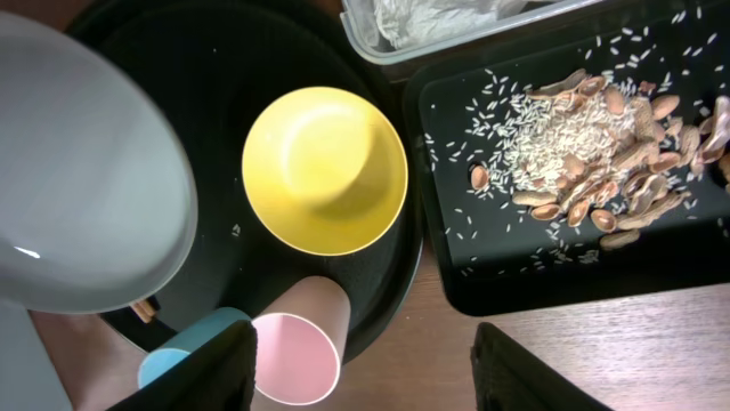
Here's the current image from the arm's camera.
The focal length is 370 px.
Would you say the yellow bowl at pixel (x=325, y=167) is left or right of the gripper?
Left

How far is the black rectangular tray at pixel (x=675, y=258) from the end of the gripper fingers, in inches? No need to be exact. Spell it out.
Twelve inches

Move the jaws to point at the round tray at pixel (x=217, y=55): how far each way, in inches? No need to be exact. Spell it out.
Left five inches / up two inches

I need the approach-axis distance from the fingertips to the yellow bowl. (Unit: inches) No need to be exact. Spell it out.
Nine inches

